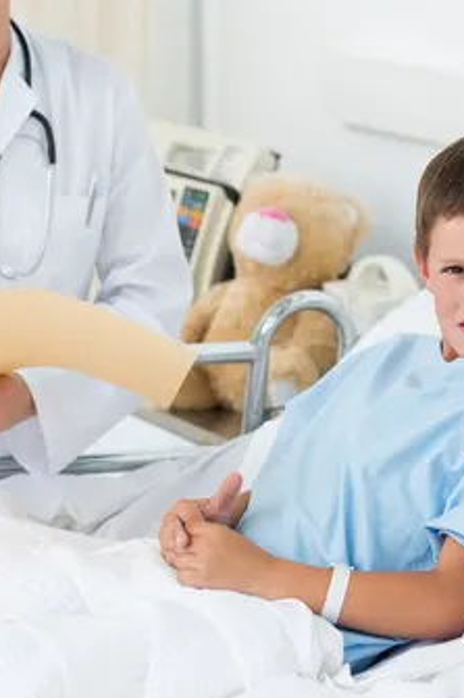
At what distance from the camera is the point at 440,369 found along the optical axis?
2.10 metres

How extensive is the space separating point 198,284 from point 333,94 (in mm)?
419

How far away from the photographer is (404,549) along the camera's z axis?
201 cm

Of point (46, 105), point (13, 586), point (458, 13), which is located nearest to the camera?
point (13, 586)

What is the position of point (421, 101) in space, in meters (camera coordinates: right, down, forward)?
(0.31, -0.41, 3.27)

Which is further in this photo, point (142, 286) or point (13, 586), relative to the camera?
point (142, 286)

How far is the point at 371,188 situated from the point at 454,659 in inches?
67.7

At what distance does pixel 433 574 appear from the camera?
1939 mm

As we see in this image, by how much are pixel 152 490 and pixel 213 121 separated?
1.75 m

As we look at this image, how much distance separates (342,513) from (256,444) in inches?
13.3

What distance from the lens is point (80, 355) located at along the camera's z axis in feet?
7.12

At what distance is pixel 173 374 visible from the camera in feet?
7.29

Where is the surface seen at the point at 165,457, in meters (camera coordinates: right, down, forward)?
(-0.08, 0.13, 2.46)

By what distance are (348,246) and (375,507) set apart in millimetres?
1313

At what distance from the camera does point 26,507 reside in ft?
7.61

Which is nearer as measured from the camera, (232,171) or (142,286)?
(142,286)

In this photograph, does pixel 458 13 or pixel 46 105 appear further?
pixel 458 13

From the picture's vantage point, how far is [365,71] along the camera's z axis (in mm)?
3405

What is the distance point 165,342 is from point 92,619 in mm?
427

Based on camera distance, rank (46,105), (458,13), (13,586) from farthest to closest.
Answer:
(458,13) → (46,105) → (13,586)

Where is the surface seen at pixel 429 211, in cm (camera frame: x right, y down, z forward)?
(21, -15, 210)

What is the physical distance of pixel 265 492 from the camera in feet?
7.10

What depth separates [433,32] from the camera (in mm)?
3290
